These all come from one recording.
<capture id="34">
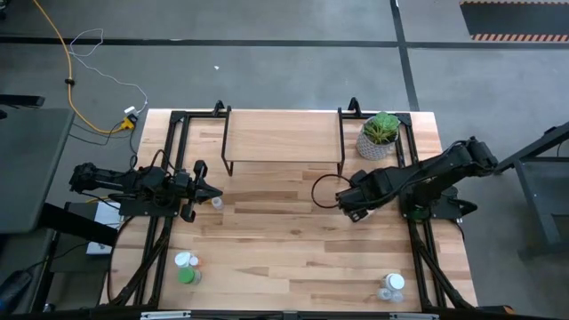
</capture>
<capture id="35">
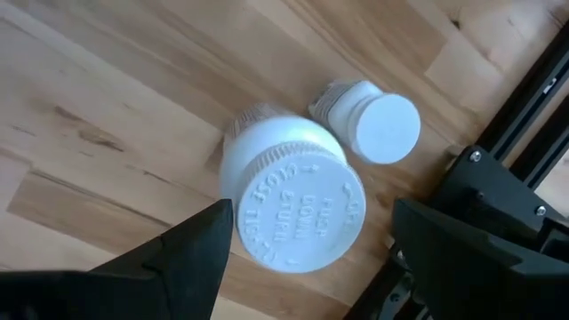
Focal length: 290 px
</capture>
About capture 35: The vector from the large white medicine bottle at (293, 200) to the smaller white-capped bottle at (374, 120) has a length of 79 mm.
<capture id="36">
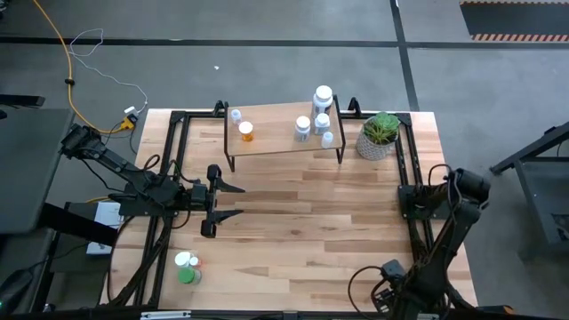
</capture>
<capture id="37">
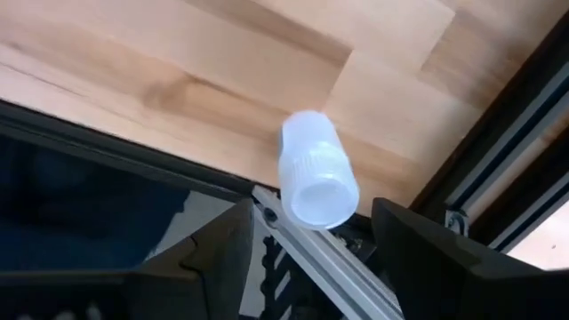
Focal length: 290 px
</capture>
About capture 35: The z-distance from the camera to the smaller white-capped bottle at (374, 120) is 158 mm.
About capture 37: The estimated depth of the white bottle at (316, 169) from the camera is 120 mm.
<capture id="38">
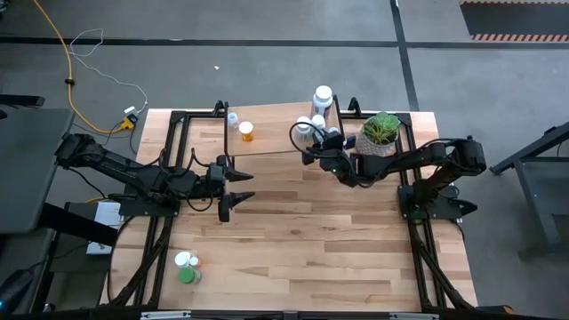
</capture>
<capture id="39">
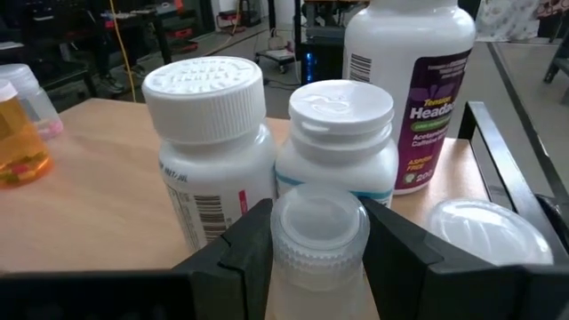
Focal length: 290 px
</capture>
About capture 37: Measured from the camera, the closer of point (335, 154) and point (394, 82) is point (335, 154).
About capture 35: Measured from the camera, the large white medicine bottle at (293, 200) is 104 mm away.
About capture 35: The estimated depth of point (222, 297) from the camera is 262 mm.
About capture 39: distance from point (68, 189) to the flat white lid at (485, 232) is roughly 240 mm
